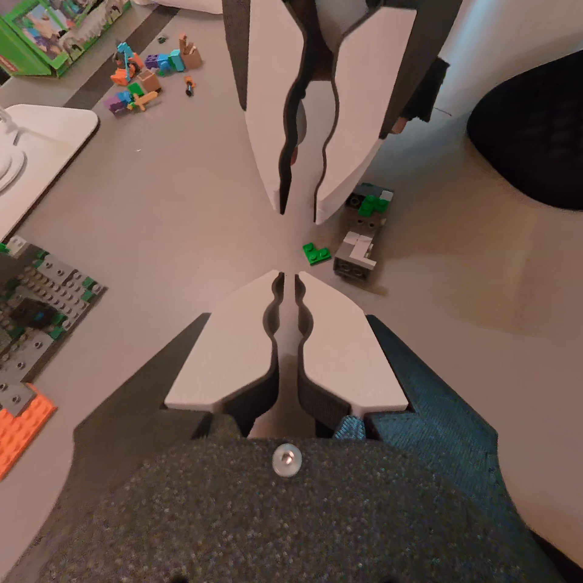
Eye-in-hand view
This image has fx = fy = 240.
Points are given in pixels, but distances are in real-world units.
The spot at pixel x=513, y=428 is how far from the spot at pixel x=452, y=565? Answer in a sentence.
From the spot at pixel x=452, y=565 to the spot at pixel x=513, y=428 it is 0.131 m.
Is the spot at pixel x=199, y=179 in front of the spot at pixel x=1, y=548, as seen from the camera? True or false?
false
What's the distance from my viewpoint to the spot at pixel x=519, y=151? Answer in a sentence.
Along the camera's viewing axis, the spot at pixel x=519, y=151 is 0.172 m out.
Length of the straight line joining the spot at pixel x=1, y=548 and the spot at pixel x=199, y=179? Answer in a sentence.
The distance separating the spot at pixel x=1, y=548 and the spot at pixel x=199, y=179 is roughly 0.275 m.
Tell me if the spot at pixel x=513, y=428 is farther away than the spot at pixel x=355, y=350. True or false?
true
